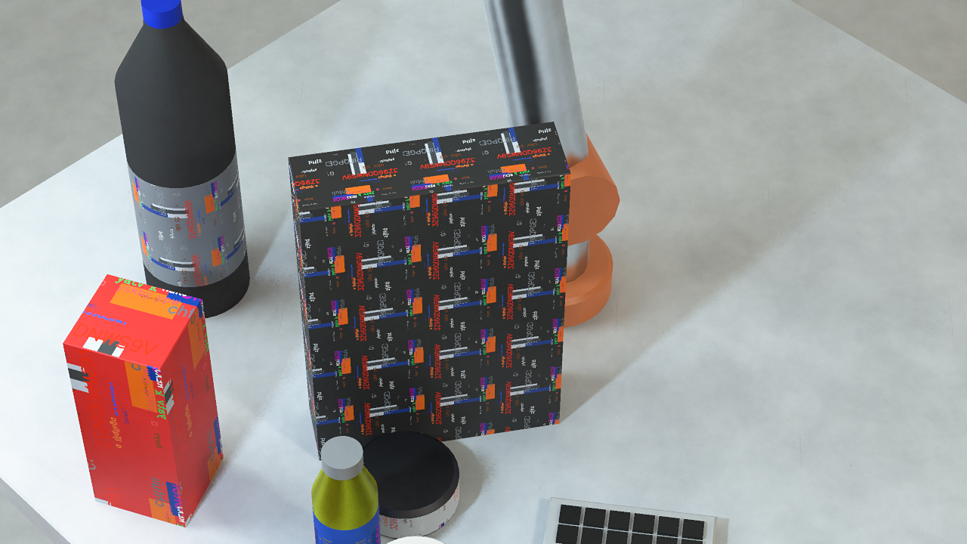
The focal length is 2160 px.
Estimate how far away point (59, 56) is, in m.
3.26
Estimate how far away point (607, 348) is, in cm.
180.7
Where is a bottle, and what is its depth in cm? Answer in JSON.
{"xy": [344, 496], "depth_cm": 155.0}
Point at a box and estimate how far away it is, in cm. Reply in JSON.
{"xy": [434, 283], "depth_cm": 160.0}
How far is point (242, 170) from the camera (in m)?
1.95
